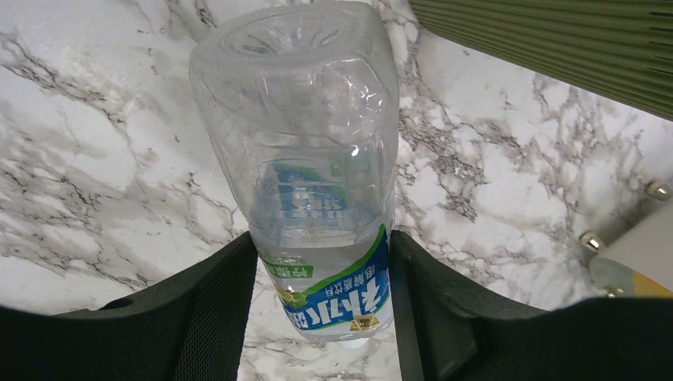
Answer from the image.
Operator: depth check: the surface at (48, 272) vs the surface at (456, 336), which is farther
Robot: The surface at (48, 272)
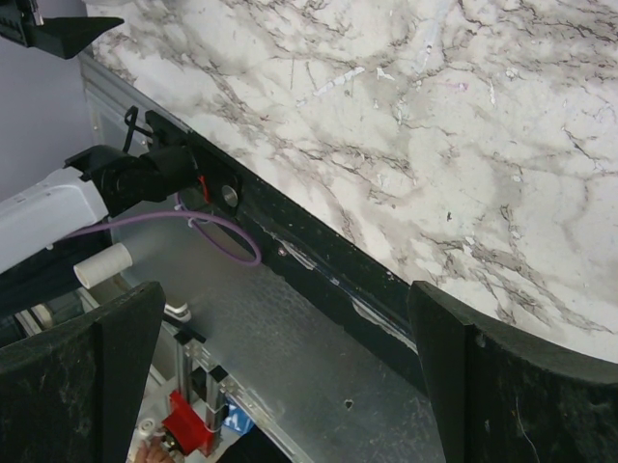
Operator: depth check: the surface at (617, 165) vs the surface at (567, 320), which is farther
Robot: The surface at (567, 320)
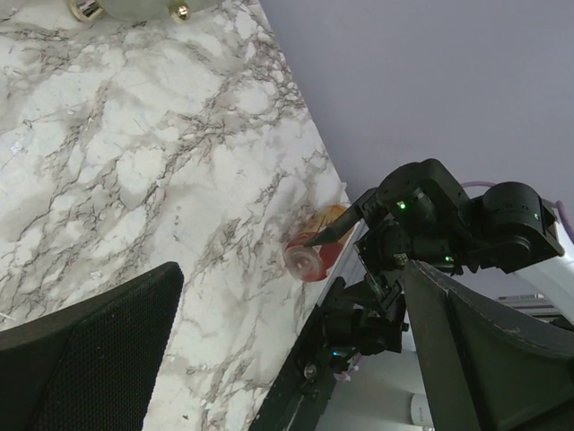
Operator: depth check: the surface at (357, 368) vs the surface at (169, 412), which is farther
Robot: The surface at (357, 368)
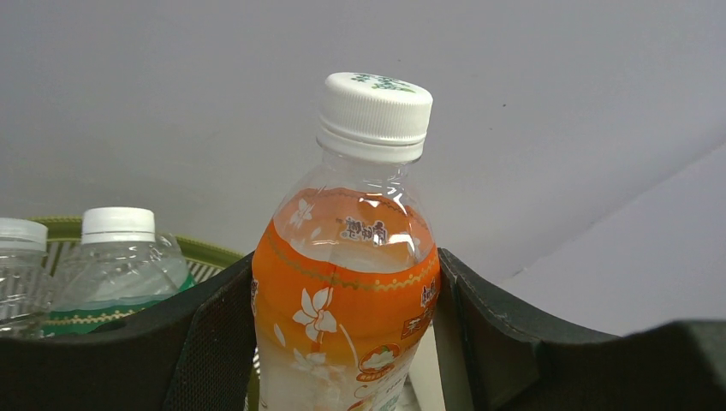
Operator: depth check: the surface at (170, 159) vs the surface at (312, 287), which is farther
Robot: The surface at (170, 159)
